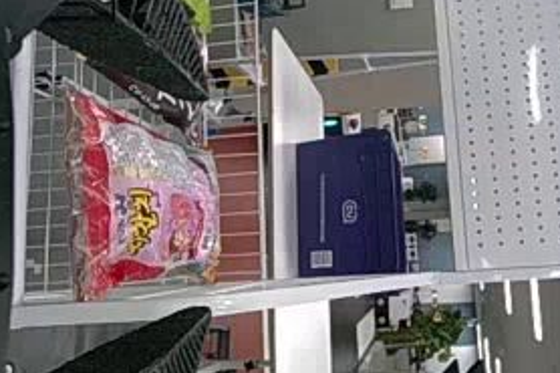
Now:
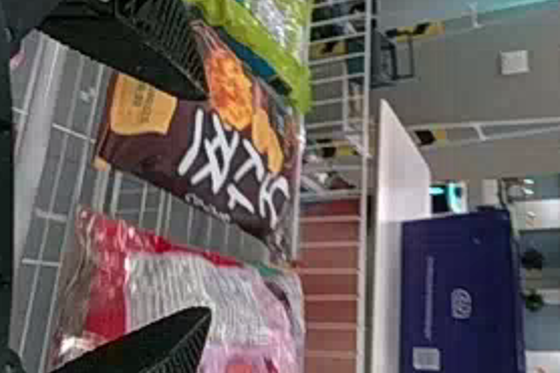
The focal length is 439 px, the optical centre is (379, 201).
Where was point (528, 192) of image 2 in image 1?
[423, 127]
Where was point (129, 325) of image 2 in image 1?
[109, 161]
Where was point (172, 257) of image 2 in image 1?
[127, 126]
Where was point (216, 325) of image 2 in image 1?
[161, 170]
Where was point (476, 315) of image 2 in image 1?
[362, 220]
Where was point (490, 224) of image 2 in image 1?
[374, 144]
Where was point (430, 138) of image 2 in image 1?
[322, 69]
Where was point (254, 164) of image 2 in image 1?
hidden
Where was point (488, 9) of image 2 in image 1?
out of view
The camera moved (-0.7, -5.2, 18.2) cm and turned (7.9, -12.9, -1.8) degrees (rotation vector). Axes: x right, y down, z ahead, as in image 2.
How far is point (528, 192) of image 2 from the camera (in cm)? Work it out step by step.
Match in image 1: (423, 127)
Lens distortion: small
Corrected for the turn = (423, 127) rotated by (-7.9, 12.9, 1.8) degrees = (527, 189)
Disparity in y = 189 - 192 = -3 px, too small to triangulate
Estimated depth: about 1065.0 cm
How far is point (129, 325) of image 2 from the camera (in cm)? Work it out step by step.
Match in image 1: (109, 161)
Lens distortion: small
Corrected for the turn = (109, 161) rotated by (-7.9, 12.9, 1.8) degrees = (232, 217)
Disparity in y = 217 - 325 = -108 px
Pixels from centre = 217 - 201 = 16 px
Depth = (focal length * move down - pixels from centre * move ahead) / disparity = (439 * (-5.2) - 16 * 18.2) / (-108) = (-2282.8 - 291.2) / (-108) = -2574 / (-108) = 23.8 cm
